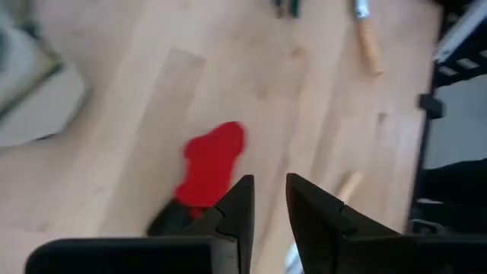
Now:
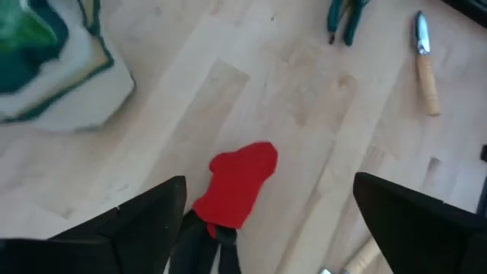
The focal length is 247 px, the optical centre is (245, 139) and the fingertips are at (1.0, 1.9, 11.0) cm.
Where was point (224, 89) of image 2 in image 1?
[182, 76]
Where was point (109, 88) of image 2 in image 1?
[61, 92]
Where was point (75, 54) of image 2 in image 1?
[18, 61]
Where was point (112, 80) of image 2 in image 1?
[63, 83]
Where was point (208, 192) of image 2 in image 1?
[186, 178]
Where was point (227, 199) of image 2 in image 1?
[206, 181]
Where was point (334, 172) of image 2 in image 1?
[299, 139]
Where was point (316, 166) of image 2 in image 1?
[282, 136]
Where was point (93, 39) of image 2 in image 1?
[33, 42]
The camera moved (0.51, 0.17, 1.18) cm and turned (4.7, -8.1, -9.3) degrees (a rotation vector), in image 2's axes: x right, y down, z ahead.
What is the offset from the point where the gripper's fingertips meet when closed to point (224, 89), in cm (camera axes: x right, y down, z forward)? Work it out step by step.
Match in image 1: (182, 76)
Lens distortion: small
Corrected for the turn = (182, 76) rotated by (-4.7, 8.1, 9.3) degrees = (228, 92)
Shift in x = 228 - 224 = 4 px, too small to triangulate
Estimated depth ~ 31.5 cm
Right of the camera = (x - centre x) * depth / focal length = (224 - 245) * 31.5 / 247 = -2.7 cm
Down from the camera = (y - centre y) * depth / focal length = (89 - 139) * 31.5 / 247 = -6.4 cm
From the fingertips = (right, down, depth) - fingertips = (-2.7, -6.4, 31.5) - (1.0, 1.9, 11.0) = (-3.7, -8.3, 20.5) cm
Between the fingers? no
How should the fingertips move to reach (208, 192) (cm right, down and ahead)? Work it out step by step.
Match in image 1: (186, 178)
Lens distortion: small
Corrected for the turn = (186, 178) rotated by (-4.7, 8.1, 9.3) degrees = (214, 191)
Shift in x = 214 - 208 = 6 px, too small to triangulate
Estimated depth ~ 23.7 cm
Right of the camera = (x - centre x) * depth / focal length = (208 - 245) * 23.7 / 247 = -3.6 cm
Down from the camera = (y - centre y) * depth / focal length = (192 - 139) * 23.7 / 247 = 5.1 cm
From the fingertips = (right, down, depth) - fingertips = (-3.6, 5.1, 23.7) - (1.0, 1.9, 11.0) = (-4.6, 3.2, 12.7) cm
Between the fingers? no
